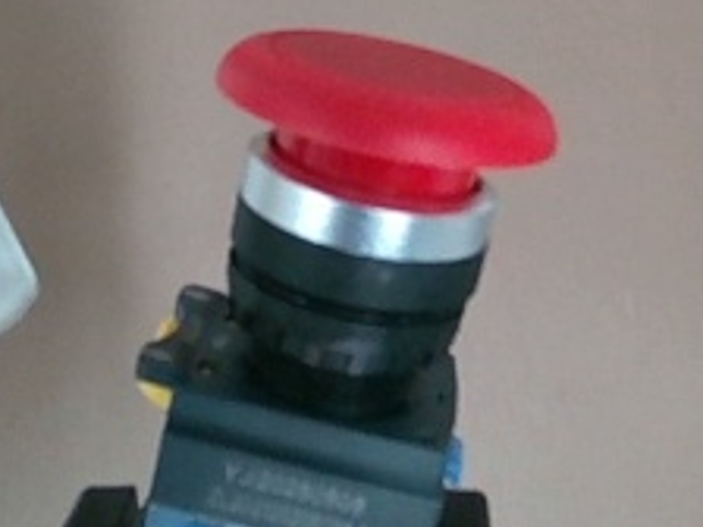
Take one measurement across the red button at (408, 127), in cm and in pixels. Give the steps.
Real size: about 3.8 cm
Endpoints: (224, 91), (550, 156)
Size in pixels = sqrt((550 - 224)^2 + (156 - 91)^2) = 332 px
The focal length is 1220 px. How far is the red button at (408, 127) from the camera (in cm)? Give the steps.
Depth = focal length * real size / size in pixels = 1220 * 3.8 / 332 = 14.0 cm
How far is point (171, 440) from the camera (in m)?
0.138
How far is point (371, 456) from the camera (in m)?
0.136
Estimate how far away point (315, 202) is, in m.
0.131
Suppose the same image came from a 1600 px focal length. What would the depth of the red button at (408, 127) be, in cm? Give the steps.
Depth = focal length * real size / size in pixels = 1600 * 3.8 / 332 = 18.3 cm
